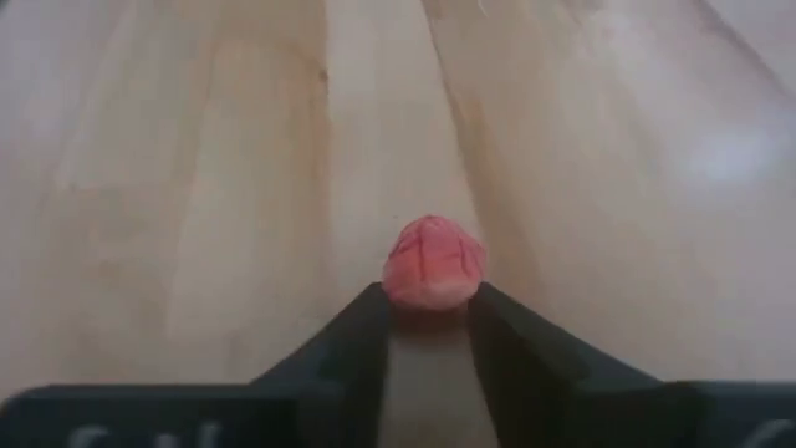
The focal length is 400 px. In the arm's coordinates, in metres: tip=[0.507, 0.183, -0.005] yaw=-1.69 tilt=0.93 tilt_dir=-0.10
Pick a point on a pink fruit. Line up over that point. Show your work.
Pink fruit: at (435, 263)
Spot straight below the gripper: (433, 293)
Gap right in the image ≈ 0.000 m
Gap up in the image ≈ 0.000 m
Image right, in the arm's axes = (cos(yaw), sin(yaw)) = (cos(-1.69), sin(-1.69)) = (-0.119, -0.993)
Image up, in the arm's axes = (-sin(yaw), cos(yaw)) = (0.993, -0.119)
Move = gap right × image right + gap up × image up = 0.000 × (-0.119, -0.993) + 0.000 × (0.993, -0.119) = (0.000, 0.000) m
Goal = tip + move = (0.507, 0.183) + (0.000, 0.000) = (0.507, 0.183) m
Distance to move = √(0.000² + 0.000²) = 0.000 m
Lined up to begin with (within 0.02 m)? 0.000 < 0.02, so yes
